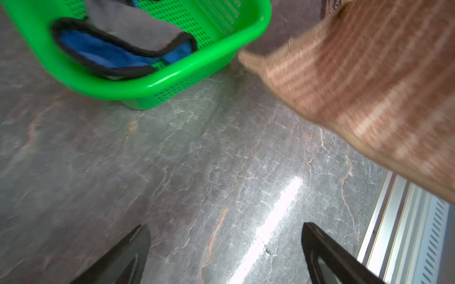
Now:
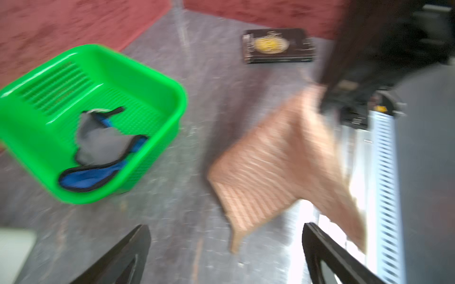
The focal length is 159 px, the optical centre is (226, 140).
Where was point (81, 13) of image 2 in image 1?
out of view
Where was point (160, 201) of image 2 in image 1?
[184, 142]
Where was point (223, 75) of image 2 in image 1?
[294, 22]
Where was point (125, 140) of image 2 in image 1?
[169, 31]
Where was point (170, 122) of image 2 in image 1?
[244, 35]
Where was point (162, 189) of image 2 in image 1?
[189, 128]
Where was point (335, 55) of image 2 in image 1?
moved
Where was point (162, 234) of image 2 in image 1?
[179, 184]
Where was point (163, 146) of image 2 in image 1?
[205, 72]
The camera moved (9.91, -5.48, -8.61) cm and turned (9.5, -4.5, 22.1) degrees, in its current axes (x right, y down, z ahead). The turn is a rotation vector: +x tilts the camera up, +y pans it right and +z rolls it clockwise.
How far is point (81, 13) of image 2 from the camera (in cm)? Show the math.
In image 1: out of view, so can't triangulate
Depth by eye ≈ 45.7 cm
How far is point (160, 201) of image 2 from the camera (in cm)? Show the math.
In image 1: (184, 142)
Lens distortion: small
Without the rotation = (184, 142) rotated by (-9.5, 4.5, -22.1) degrees = (205, 181)
Shift in x = 205 - 160 = 45 px
Pixels from centre = 205 - 226 = -21 px
Depth = (focal length × move right - pixels from centre × move ahead) / shift = (159 × 9.91 - (-21) × (-8.61)) / 45 = (1575.69 - 180.81) / 45 = 1394.88 / 45 = 31.0 cm
